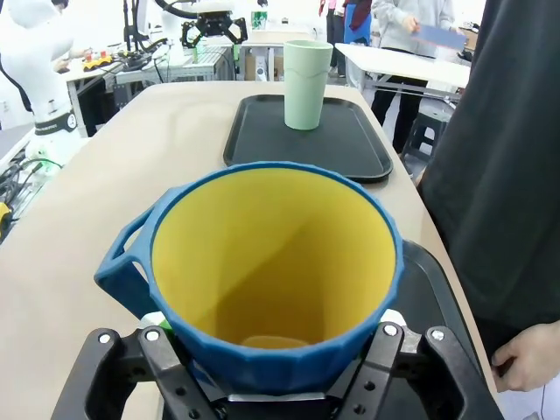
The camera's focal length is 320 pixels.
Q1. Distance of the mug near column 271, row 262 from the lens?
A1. Approximately 6.0 in

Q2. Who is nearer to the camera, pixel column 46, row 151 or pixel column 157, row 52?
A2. Pixel column 46, row 151

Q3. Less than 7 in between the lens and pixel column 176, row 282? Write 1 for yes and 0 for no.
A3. 1

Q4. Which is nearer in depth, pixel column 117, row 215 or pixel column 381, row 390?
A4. Pixel column 381, row 390

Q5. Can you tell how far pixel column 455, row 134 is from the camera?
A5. Approximately 14.2 in

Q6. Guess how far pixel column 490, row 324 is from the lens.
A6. Approximately 11.8 in

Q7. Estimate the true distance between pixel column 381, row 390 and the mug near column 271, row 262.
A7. Approximately 3.6 in

